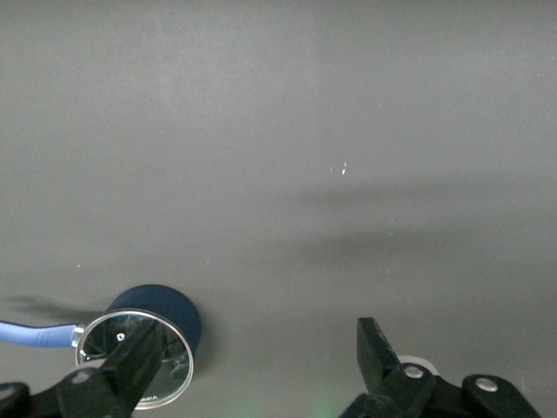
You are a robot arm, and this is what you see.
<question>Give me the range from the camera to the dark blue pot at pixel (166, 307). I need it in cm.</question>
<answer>51.4</answer>
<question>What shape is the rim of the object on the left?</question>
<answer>The rim is round.</answer>
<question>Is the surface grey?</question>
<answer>Yes, the surface is grey.</answer>
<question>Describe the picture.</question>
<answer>A dark blue, round pot-like object with a lighter blue handle sits on a plain grey surface, with black gripper fingers at the bottom of the view.</answer>
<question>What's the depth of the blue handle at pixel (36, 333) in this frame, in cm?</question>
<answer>47.9</answer>
